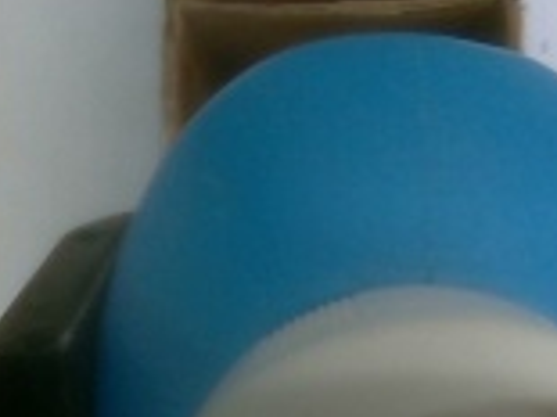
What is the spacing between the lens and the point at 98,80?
0.391 meters

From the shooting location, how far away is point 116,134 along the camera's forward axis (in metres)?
0.391

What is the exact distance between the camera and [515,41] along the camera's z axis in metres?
0.221

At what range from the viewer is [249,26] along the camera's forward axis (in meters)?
0.233

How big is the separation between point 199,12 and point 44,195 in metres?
0.201

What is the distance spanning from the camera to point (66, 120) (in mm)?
392

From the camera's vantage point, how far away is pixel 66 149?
39.2cm

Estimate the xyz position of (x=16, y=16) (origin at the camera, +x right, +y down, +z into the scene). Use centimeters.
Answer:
(-13.1, -9.6, 39.4)

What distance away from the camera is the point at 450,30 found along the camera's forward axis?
232 millimetres

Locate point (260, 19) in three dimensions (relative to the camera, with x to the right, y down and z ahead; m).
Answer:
(-0.005, -0.054, 0.229)

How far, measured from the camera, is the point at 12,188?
0.395 metres

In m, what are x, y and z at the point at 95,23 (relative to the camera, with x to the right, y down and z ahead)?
(-0.091, -0.091, 0.391)

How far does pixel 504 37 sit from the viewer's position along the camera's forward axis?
22.3 cm
